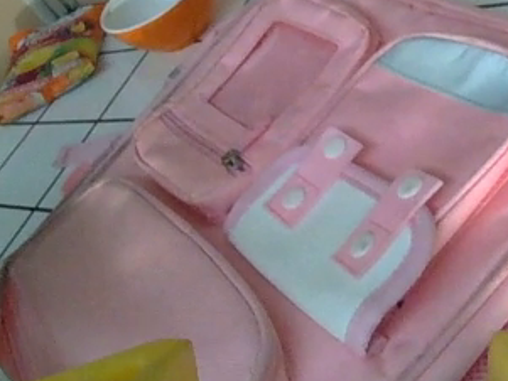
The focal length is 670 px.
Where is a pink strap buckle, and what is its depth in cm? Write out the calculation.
Location: (336, 149)
Edges: (280, 219), (346, 135)
Span in pixels = sqrt((346 - 280)^2 + (219 - 135)^2) = 107 px
Physical span: about 5.5 cm
Distance from the camera = focal length * physical span / span in pixels = 670 * 5.5 / 107 = 34.4 cm
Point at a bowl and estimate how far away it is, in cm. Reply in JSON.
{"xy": [172, 10], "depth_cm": 58.5}
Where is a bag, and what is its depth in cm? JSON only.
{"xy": [382, 174], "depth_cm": 31.7}
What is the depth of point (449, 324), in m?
0.258
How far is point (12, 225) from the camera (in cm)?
56.5
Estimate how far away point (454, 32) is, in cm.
37.3
